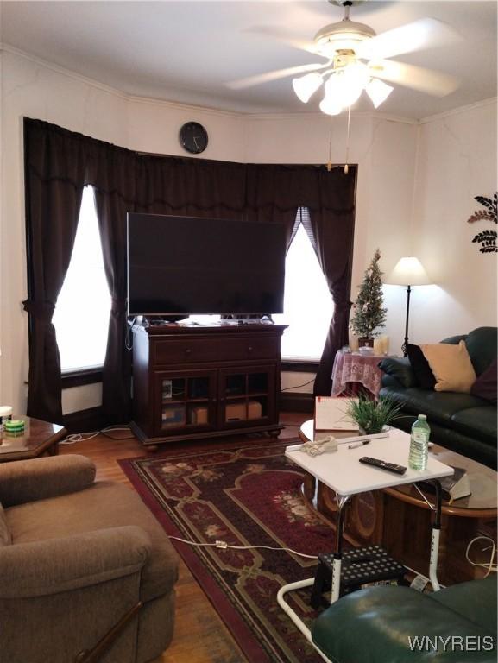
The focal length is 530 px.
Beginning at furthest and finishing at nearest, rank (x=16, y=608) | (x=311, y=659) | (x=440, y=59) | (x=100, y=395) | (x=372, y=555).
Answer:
(x=100, y=395) > (x=440, y=59) > (x=372, y=555) > (x=311, y=659) > (x=16, y=608)

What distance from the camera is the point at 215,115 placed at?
15.5ft

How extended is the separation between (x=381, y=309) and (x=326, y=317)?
0.60 metres

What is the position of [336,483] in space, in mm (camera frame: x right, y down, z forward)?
(314, 546, 1895)

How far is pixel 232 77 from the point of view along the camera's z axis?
3.87 metres

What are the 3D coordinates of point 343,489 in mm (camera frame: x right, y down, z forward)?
(333, 553, 1846)

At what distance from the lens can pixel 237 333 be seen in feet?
13.6

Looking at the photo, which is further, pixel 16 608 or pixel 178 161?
pixel 178 161

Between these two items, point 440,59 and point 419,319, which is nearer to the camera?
point 440,59

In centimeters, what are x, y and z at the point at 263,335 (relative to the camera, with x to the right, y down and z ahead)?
(12, 3, 426)

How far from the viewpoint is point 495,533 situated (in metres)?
2.82

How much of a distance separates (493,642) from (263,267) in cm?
352

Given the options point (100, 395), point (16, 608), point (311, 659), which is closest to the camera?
point (16, 608)

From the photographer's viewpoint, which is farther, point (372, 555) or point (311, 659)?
point (372, 555)

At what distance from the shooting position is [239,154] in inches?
192

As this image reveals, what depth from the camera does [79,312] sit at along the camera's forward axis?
4293 millimetres

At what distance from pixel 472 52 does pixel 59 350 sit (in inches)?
141

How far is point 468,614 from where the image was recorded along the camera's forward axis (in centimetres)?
144

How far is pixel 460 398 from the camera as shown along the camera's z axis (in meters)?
3.73

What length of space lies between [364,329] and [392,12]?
2502 millimetres

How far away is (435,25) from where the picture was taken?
9.66 feet

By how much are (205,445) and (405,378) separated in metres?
1.63

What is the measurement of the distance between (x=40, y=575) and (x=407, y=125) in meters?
4.77
